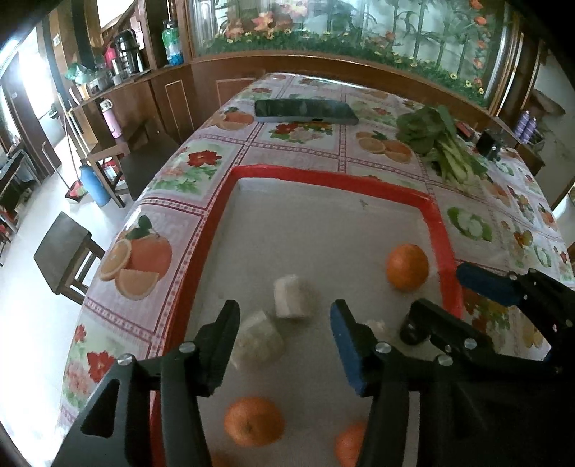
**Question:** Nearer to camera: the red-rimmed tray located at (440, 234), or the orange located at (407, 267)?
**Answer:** the orange

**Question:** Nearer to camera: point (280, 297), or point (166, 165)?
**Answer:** point (280, 297)

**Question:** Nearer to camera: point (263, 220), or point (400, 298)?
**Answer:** point (400, 298)

